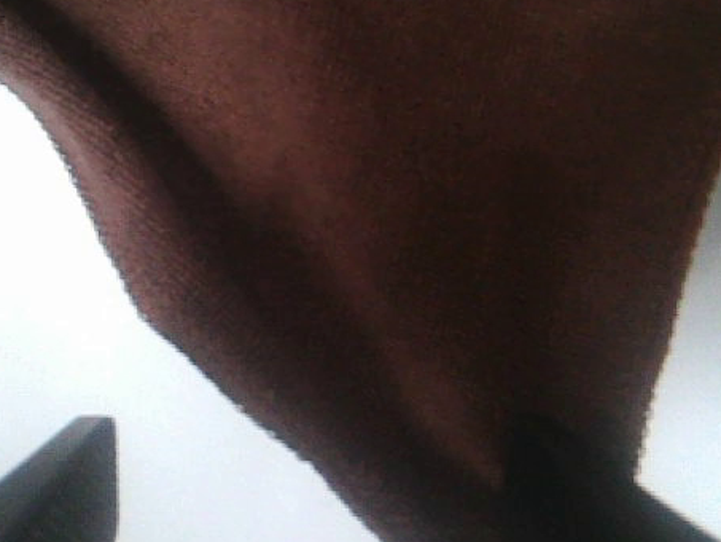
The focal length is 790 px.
If I'm looking through this camera, how far away is point (115, 276) in inches? Number only.
6.7
If I'm looking through this camera, how far away is point (231, 483) in inches? Number only.
7.9
If I'm looking through this camera, how far away is point (661, 397) in inches? Number only.
7.2
If I'm looking through this camera, how far away is point (89, 252) in inches? Number only.
6.6
If I'm looking through this camera, how far away is point (81, 369) in inches? Number only.
7.3
If I'm looking through this camera, how far away is point (171, 530) in inches? Number only.
8.3
Compute the depth of point (486, 212) in camera coordinates. Measure in inches. Number only.
4.9
